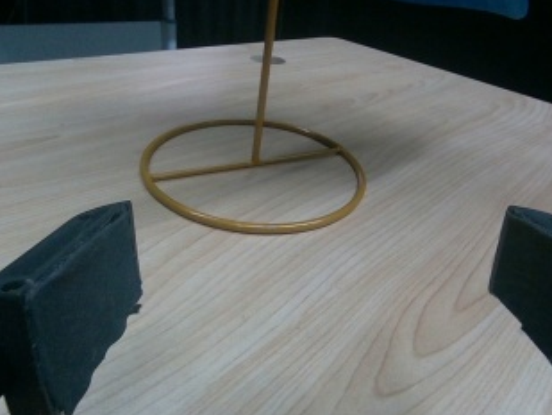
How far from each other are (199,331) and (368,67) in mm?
519

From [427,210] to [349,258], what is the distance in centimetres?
8.4

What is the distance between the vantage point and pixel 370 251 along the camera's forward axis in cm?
21.9

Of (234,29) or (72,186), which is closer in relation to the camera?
(72,186)

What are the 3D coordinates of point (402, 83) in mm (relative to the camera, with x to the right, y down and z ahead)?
(174, -170, 529)

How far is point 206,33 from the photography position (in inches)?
93.38

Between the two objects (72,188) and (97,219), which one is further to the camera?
(72,188)

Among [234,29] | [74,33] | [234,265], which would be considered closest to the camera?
[234,265]

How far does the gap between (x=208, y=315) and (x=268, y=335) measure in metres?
0.028

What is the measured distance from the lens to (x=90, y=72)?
42.2 cm

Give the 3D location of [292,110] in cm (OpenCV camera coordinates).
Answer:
(1.6, -9.9, 39.3)

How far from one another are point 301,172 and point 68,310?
23.1cm

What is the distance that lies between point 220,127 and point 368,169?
13.0 cm

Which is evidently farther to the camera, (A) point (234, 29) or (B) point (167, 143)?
(A) point (234, 29)

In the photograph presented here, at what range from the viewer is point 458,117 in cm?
43.5

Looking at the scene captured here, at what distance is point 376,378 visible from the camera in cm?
15.3

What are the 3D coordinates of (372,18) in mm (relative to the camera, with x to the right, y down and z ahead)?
(358, -700, 1432)

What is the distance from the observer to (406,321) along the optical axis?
179 millimetres

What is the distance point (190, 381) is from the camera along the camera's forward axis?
144mm

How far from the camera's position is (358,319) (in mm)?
177

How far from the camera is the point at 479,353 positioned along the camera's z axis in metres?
0.168

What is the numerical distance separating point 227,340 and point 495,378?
0.112 metres

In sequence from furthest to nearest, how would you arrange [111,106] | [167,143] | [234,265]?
[111,106], [167,143], [234,265]
